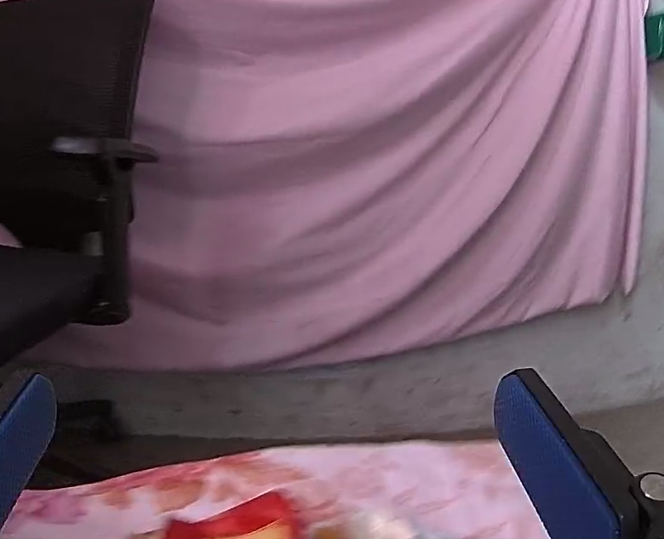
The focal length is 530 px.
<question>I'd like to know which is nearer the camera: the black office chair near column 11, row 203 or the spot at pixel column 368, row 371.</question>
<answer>black office chair near column 11, row 203</answer>
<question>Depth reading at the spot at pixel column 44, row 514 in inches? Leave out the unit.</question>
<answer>10.0</answer>
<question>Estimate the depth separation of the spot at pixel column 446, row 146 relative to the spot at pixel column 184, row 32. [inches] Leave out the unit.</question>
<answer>7.1</answer>
